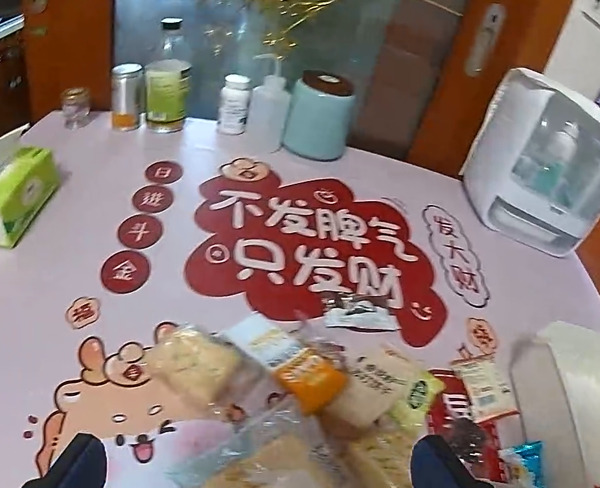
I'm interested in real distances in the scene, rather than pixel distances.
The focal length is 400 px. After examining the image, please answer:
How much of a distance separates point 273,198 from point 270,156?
11.7 cm

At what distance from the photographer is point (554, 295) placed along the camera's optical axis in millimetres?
588

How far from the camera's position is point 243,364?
0.324 meters

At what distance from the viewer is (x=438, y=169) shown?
0.792m

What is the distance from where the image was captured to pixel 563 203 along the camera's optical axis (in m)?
0.607

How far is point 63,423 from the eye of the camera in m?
0.258

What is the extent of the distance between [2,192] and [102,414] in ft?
0.911

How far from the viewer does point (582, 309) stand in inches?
23.25

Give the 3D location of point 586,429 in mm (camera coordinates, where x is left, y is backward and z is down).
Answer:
(-396, -391, 215)

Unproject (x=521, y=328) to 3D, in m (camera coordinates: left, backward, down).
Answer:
(-0.319, -0.498, 0.102)

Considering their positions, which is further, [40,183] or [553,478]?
[40,183]

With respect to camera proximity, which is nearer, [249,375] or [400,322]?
[249,375]

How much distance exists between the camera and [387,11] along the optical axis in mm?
613

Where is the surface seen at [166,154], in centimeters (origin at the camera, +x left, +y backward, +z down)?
(19.9, -58.1, -14.3)

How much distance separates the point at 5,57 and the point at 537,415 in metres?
2.031

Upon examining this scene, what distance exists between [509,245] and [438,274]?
22.8 centimetres

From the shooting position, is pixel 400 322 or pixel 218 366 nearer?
pixel 218 366

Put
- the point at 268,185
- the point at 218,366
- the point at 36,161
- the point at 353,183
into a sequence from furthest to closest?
1. the point at 353,183
2. the point at 268,185
3. the point at 36,161
4. the point at 218,366

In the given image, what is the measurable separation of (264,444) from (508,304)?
0.426 metres

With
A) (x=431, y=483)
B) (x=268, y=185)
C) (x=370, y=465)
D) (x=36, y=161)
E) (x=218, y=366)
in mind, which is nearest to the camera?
(x=431, y=483)

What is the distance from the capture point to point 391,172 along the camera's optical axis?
708 mm

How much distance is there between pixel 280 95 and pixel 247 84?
61 millimetres

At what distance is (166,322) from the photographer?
14.13 inches
